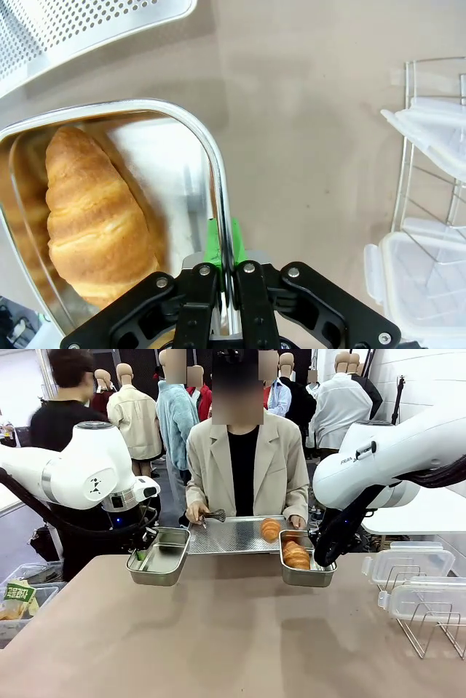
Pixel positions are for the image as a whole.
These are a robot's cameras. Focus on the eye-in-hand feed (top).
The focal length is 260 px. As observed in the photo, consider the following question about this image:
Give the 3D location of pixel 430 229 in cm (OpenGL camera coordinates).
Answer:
(25.5, -6.5, -27.2)

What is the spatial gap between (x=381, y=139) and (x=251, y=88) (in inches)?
5.90

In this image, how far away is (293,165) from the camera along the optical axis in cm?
27.5

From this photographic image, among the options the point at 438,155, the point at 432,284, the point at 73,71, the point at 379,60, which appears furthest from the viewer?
the point at 432,284

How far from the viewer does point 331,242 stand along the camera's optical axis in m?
0.295

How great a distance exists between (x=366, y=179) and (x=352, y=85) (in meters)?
0.103

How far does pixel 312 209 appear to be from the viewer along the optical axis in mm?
286

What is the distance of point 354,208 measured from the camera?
0.916ft

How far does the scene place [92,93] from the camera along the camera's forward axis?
27.7cm

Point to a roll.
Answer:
[94,212]

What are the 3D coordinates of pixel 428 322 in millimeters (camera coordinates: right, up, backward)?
(174, -127, -163)

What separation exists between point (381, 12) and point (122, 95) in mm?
304

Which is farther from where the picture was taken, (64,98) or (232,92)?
(64,98)

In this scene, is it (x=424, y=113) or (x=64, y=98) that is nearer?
(x=424, y=113)

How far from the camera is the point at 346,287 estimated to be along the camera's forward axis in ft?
1.021

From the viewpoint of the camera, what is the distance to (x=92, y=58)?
264 millimetres

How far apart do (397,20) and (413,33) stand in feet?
0.078

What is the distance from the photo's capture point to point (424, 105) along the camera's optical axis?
23.2cm
